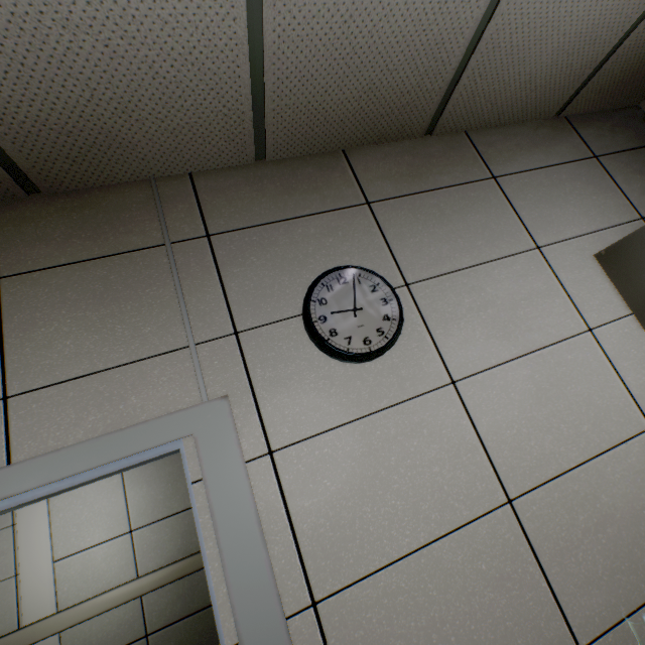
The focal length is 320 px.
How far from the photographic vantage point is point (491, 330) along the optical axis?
151 cm

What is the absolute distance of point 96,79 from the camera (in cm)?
110

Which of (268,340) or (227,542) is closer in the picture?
(227,542)

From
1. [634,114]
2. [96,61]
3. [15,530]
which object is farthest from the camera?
[15,530]

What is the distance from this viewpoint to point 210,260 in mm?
1429

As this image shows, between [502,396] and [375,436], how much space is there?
1.99ft

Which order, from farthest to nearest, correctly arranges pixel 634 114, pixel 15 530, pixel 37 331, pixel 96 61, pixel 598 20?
pixel 15 530 > pixel 634 114 > pixel 598 20 > pixel 37 331 > pixel 96 61

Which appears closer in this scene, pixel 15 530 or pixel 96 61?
pixel 96 61

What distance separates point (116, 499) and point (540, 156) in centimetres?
513

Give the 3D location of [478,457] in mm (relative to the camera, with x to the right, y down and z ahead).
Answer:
(627, 542, 1299)

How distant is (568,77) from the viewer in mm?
1851

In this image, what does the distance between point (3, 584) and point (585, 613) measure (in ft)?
16.6

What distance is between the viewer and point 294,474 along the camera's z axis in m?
1.18

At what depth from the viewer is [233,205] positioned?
155 cm

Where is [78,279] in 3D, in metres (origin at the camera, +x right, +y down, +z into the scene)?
(-1.00, -0.17, 1.31)

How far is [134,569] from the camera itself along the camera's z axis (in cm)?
353

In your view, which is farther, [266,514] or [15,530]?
[15,530]

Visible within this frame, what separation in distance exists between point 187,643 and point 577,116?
5839 mm

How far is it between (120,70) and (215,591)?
1759mm

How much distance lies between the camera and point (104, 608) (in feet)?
11.0

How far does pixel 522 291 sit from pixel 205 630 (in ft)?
14.8

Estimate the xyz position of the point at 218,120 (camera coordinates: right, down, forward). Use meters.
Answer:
(-0.45, -0.87, 1.38)

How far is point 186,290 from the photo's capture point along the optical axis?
1.37 metres
